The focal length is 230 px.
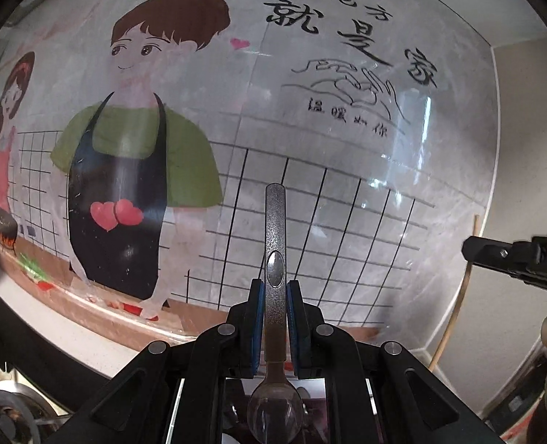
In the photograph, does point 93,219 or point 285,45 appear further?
point 93,219

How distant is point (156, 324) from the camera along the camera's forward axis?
26.3 centimetres

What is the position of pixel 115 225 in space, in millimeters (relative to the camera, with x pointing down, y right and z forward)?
(4, -192, 225)

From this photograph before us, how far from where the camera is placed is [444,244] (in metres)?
0.259

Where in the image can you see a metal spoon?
(274,271)

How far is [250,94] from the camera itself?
199 mm

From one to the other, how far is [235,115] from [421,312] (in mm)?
390

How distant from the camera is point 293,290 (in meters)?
0.107

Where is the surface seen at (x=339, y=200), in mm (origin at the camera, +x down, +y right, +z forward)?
(-23, 70, 233)

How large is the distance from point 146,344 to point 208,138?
297mm

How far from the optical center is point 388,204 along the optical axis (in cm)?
23.8

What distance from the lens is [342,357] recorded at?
0.062 metres

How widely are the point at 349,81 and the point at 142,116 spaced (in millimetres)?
227

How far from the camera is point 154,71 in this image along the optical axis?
0.599 ft

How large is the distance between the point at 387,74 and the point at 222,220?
25.6 cm

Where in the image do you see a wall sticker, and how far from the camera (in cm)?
(126, 161), 20.7 cm

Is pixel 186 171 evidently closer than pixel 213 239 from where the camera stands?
Yes

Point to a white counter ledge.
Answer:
(71, 330)

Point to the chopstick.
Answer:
(456, 308)

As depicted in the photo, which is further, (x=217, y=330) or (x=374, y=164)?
(x=374, y=164)

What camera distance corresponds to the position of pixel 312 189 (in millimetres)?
229
